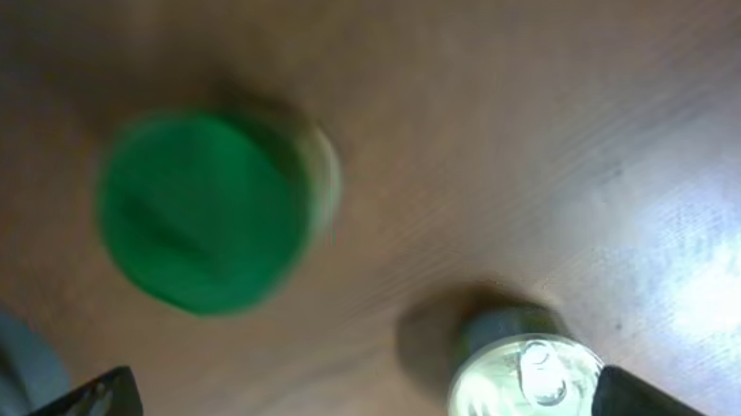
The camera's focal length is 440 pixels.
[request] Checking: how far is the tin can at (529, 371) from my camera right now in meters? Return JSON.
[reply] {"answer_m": 0.200}
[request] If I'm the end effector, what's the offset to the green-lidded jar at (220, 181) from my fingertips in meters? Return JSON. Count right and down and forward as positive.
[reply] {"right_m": -0.044, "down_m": -0.030, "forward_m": 0.052}
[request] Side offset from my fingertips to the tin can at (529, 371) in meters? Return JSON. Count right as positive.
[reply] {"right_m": 0.072}
